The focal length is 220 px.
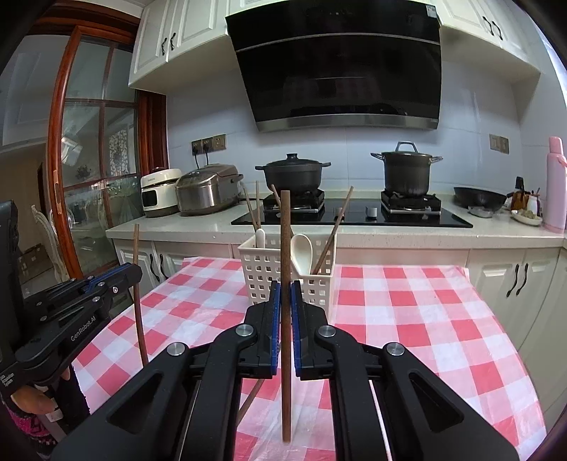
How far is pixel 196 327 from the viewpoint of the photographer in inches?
14.46

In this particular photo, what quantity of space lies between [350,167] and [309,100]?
0.399m

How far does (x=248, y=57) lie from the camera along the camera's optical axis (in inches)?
28.59

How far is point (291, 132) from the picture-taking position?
3.510ft

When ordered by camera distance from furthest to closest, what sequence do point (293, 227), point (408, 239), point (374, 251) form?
point (293, 227), point (374, 251), point (408, 239)

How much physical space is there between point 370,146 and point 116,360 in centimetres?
123.4

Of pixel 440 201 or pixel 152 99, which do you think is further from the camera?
pixel 152 99

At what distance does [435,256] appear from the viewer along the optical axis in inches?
19.77

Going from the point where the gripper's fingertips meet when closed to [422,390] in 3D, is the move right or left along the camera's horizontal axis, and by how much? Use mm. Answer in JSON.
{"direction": "right", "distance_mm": 41}

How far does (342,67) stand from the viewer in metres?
0.703

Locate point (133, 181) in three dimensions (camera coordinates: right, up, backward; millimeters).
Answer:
(-1084, 383, -1263)

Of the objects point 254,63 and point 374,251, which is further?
point 254,63

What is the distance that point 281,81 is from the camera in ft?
2.638

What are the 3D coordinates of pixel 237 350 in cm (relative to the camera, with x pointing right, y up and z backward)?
(-1.6, -3.9, -6.6)

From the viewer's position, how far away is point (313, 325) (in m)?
0.080

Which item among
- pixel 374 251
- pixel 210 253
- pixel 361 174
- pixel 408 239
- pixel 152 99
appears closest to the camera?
pixel 408 239

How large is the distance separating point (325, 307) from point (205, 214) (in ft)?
2.519

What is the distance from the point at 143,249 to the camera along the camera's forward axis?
0.826 m

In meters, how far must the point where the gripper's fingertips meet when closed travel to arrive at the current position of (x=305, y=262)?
0.226

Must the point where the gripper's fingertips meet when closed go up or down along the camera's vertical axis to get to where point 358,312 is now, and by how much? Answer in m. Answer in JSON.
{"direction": "down", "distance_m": 0.111}

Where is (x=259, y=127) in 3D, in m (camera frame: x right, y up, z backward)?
(-0.130, 0.543, -1.012)

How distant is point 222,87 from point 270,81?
0.453 meters

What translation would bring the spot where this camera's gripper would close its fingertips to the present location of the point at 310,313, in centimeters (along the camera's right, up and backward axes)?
(1.0, 0.3, 4.2)

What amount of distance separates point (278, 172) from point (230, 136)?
0.587 m

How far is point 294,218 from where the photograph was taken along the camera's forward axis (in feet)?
2.373

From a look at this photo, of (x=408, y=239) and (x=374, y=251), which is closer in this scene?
(x=408, y=239)

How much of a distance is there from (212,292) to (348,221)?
42.7cm
